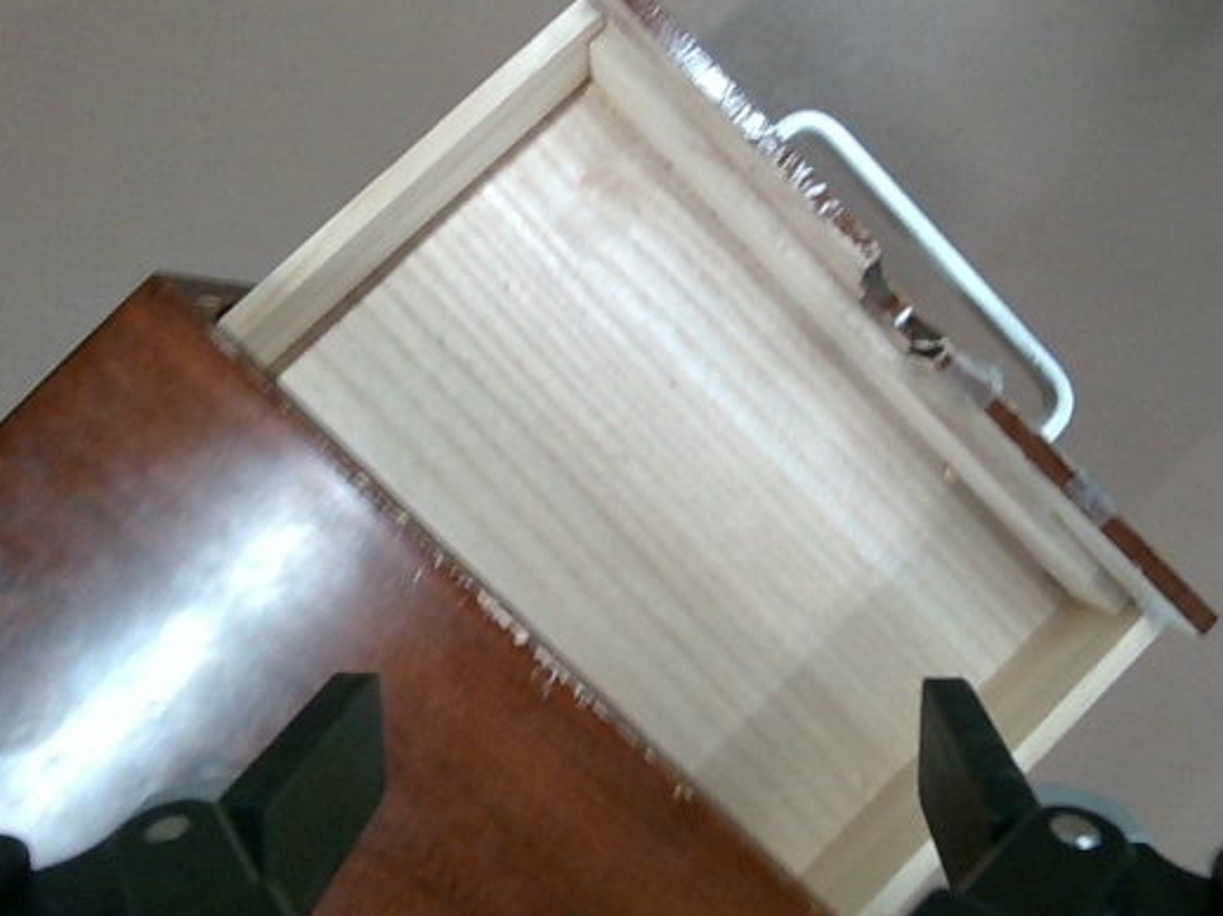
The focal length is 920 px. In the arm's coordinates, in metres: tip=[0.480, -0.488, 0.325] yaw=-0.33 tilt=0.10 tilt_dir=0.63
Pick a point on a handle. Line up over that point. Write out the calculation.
Handle: pixel (976, 289)
Where the gripper would land: (656, 523)
Error right in the picture ~ 0.128 m
Error up in the picture ~ 0.095 m
Picture right, in the arm's axes = (cos(yaw), sin(yaw)) = (cos(-0.33), sin(-0.33)) = (0.946, -0.324)
Picture up, in the arm's axes = (-sin(yaw), cos(yaw)) = (0.324, 0.946)
Move = error right * picture right + error up * picture up = 0.128 * (0.946, -0.324) + 0.095 * (0.324, 0.946) = (0.152, 0.048) m
New position = tip + move = (0.480, -0.488) + (0.152, 0.048) = (0.632, -0.440) m
Distance to move = sqrt(0.152**2 + 0.048**2) = 0.159 m
Lined up before the move (within 0.02 m)? 0.159 >= 0.02, so no
